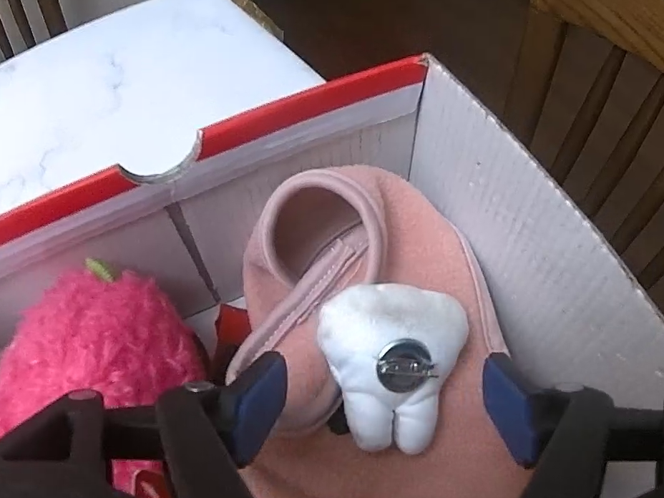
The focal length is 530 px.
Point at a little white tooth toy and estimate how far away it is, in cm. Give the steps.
Location: (393, 361)
Edge pixels: (379, 450), (398, 284)
Apparent span = sqrt((398 - 379)**2 + (450 - 284)**2) = 167 px
Physical span ~ 5.3 cm
Depth = focal length * physical span / apparent span = 530 * 5.3 / 167 = 16.8 cm
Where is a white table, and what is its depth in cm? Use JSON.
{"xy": [43, 89], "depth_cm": 31.8}
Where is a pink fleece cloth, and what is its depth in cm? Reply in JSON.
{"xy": [401, 240], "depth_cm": 19.4}
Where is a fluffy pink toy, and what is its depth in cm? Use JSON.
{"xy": [93, 347], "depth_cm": 13.1}
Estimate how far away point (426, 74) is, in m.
0.184
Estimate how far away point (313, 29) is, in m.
1.568
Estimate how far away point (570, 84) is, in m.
1.403
